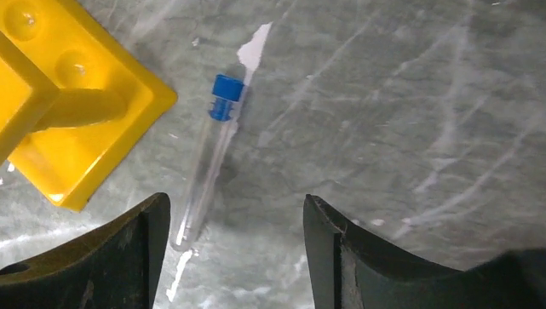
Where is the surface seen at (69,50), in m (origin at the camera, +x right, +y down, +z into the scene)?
(-0.089, -0.046, 0.156)

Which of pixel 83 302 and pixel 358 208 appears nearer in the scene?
pixel 83 302

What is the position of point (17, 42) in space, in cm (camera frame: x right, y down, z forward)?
(-11.4, -5.0, 15.7)

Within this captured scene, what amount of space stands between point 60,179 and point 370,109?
5.72 inches

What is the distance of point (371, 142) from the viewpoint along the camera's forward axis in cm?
16.9

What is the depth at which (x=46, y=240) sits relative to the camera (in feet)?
0.605

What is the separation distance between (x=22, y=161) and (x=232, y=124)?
100 mm

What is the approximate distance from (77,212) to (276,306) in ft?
0.362

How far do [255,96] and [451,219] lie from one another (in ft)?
0.346

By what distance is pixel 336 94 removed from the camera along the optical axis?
167 mm

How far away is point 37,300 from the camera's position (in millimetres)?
59

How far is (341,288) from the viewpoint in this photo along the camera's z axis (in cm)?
9.7

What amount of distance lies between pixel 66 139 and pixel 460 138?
0.578 feet

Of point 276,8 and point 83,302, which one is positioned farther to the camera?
point 276,8

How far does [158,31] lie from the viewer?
0.167m

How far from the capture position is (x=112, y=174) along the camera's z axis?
0.583 ft

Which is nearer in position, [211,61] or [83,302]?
[83,302]

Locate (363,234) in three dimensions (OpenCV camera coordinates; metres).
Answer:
(0.025, 0.022, 0.103)

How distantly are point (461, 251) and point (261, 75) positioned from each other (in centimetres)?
12.2

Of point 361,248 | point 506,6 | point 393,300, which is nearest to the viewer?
point 393,300

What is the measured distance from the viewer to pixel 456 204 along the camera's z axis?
6.73 inches

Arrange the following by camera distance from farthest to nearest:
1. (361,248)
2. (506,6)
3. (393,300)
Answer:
(506,6) > (361,248) > (393,300)

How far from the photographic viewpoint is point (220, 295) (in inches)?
7.21
